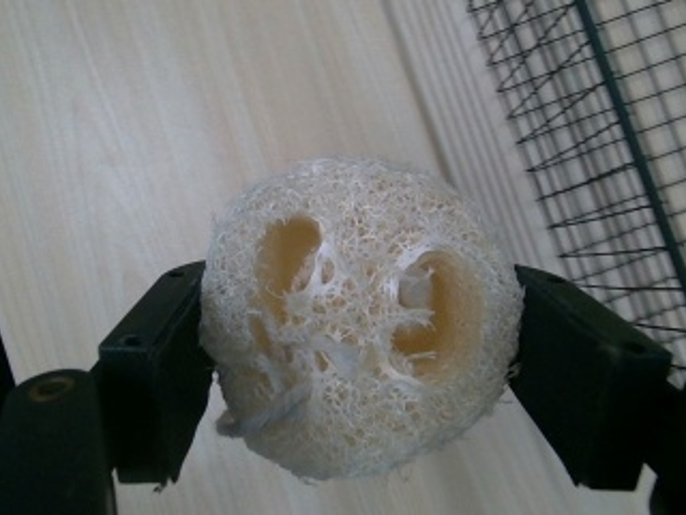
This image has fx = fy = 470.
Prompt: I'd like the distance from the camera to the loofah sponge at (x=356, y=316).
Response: 7.9 cm

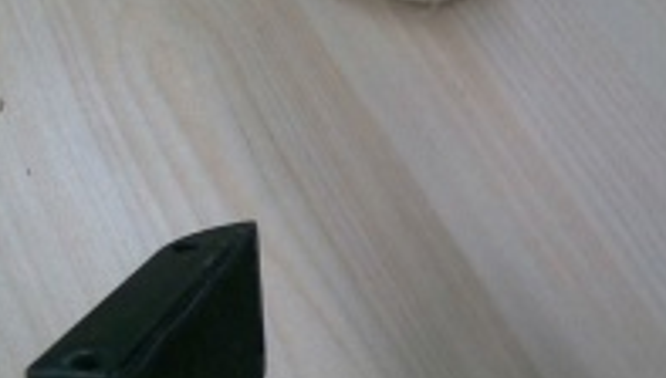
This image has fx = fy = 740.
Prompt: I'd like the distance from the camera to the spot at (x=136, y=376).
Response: 6.9 cm

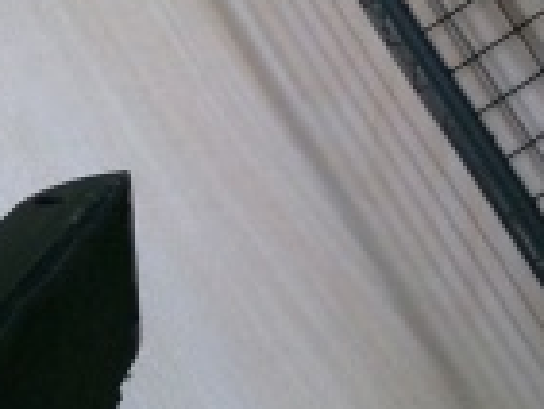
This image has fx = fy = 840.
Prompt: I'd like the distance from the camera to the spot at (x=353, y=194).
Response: 21.9 cm

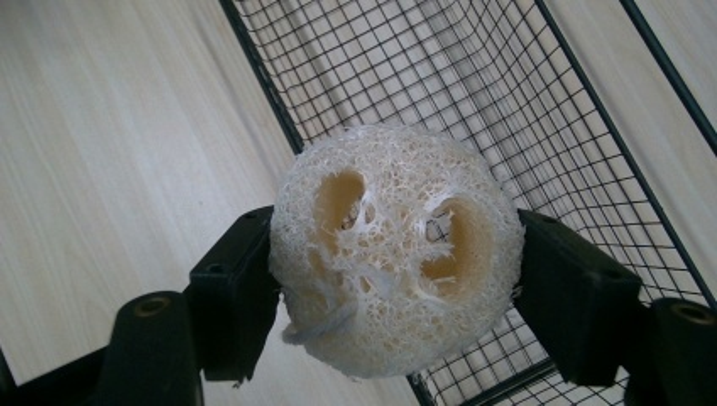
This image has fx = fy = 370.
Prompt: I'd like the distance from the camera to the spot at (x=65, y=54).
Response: 27.4 cm

